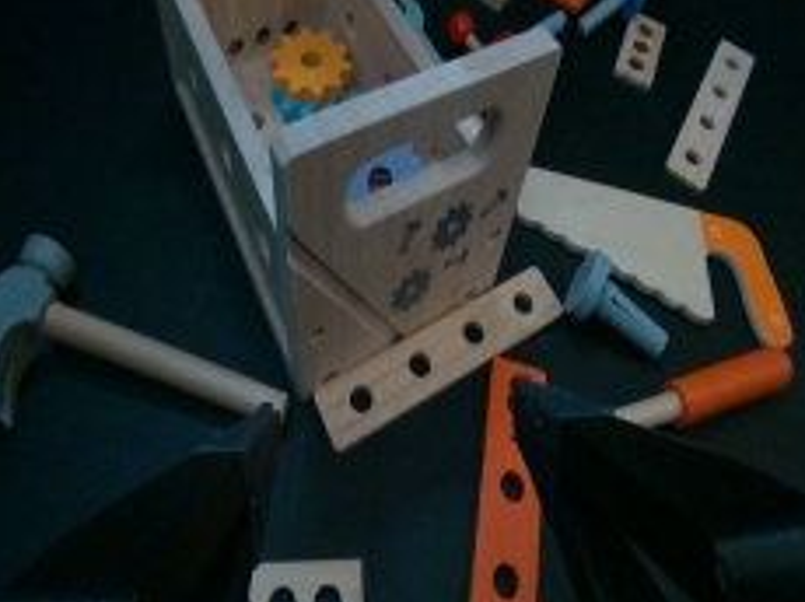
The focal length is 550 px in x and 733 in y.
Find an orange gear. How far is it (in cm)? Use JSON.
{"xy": [309, 64], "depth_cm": 36.4}
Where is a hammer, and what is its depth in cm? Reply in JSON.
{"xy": [19, 316], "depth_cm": 26.5}
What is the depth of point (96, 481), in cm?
26.0
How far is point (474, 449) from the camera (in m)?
0.285
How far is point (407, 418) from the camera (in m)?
0.289
